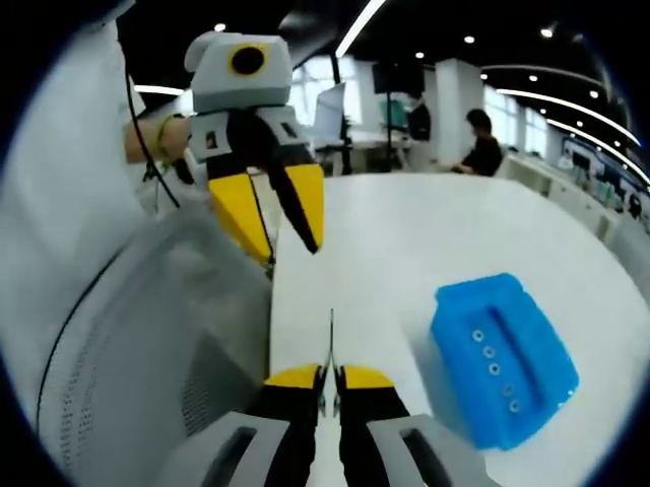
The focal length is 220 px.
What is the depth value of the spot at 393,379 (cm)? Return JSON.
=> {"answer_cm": 17.5}
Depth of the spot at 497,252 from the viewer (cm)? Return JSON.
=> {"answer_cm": 31.4}
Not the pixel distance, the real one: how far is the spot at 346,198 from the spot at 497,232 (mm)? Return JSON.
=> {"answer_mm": 383}
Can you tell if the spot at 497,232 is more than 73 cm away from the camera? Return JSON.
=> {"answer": false}
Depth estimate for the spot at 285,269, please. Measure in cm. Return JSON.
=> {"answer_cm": 32.2}
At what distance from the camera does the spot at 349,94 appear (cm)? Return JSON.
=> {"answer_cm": 310.5}
